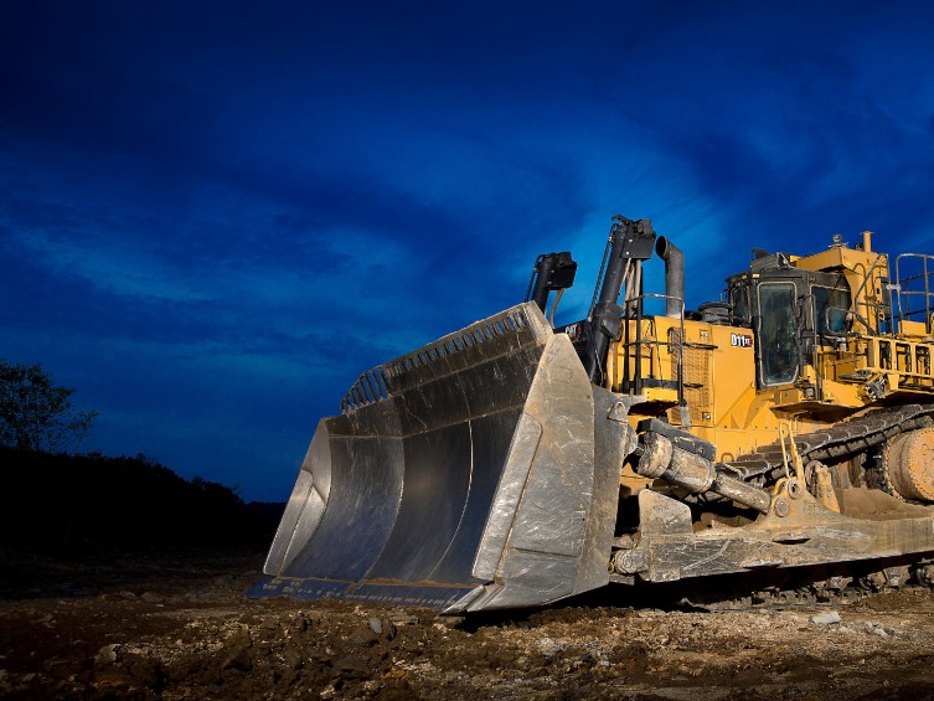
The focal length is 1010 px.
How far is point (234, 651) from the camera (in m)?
5.88
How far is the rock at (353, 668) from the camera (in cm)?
576.6
